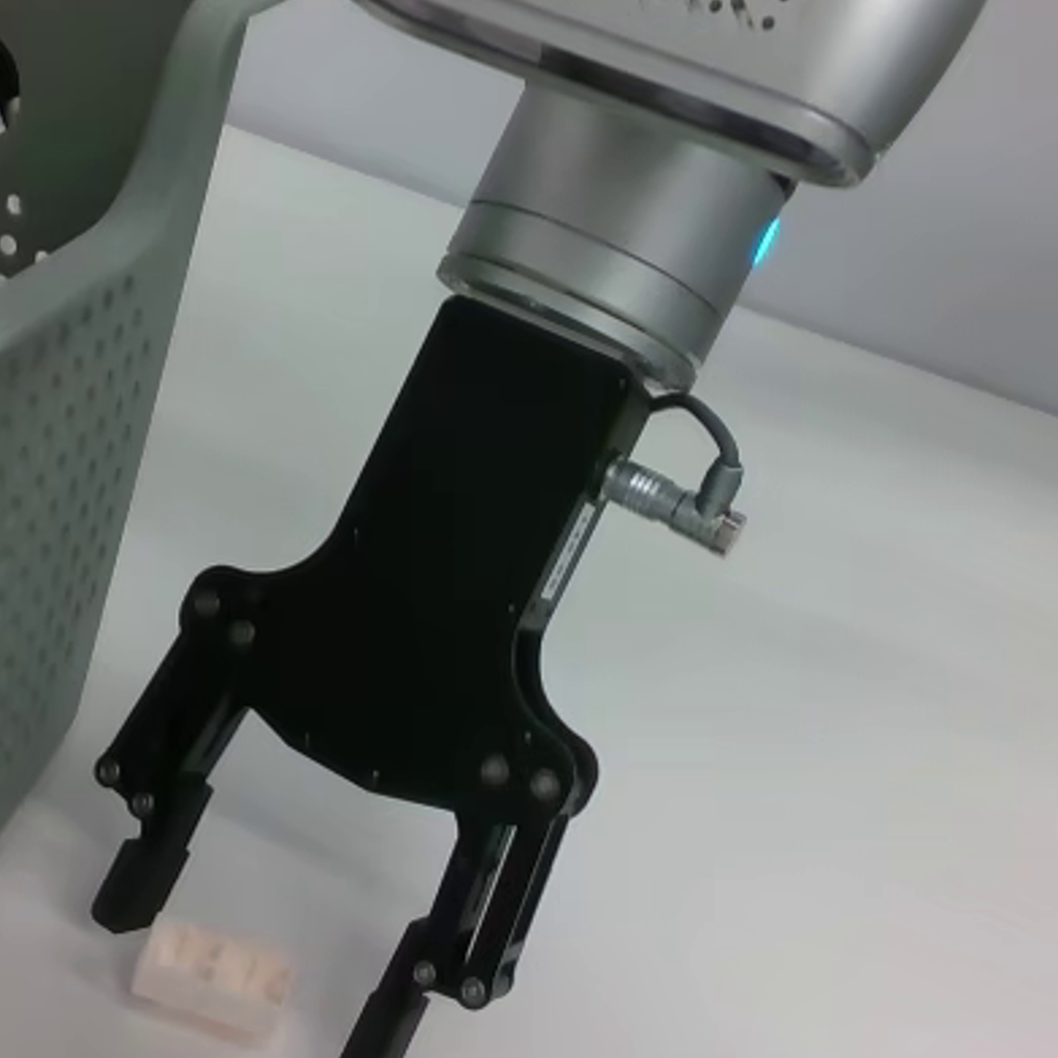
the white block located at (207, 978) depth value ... 35.0 centimeters
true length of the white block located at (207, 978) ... 3.2 centimeters
